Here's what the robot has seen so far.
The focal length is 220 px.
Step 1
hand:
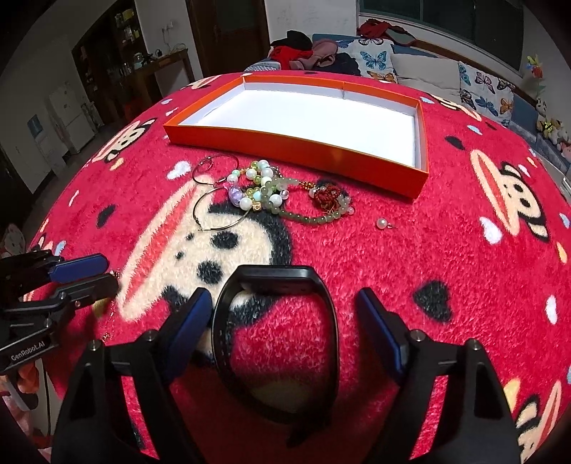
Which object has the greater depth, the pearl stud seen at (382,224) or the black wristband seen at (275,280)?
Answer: The pearl stud
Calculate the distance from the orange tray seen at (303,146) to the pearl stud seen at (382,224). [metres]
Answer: 0.088 metres
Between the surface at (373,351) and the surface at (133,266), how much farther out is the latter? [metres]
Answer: 0.044 metres
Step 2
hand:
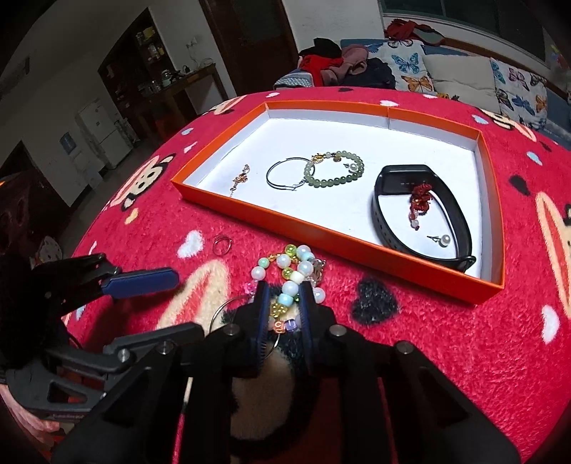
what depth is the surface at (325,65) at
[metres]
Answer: 1.054 metres
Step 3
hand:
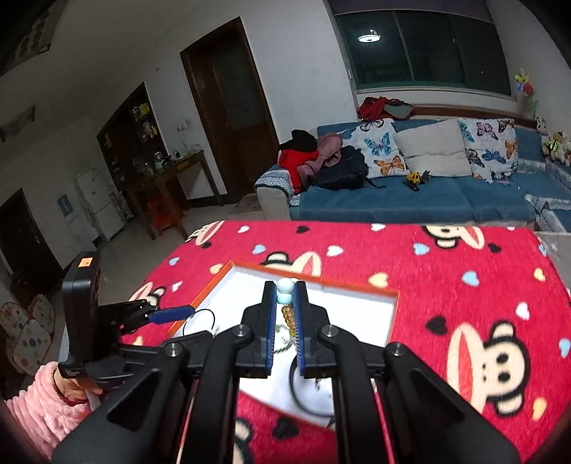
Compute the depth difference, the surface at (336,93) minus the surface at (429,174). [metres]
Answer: 0.340 metres
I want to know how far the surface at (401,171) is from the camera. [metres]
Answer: 1.356 metres
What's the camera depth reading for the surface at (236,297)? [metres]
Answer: 0.362 metres
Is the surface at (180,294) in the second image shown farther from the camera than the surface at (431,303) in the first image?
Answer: Yes
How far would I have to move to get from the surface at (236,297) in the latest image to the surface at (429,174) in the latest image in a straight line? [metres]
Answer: 1.469 metres
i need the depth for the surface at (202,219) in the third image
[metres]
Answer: 2.580 metres
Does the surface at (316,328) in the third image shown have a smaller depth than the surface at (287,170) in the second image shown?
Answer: Yes
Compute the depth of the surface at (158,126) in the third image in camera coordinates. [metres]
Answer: 2.411 metres
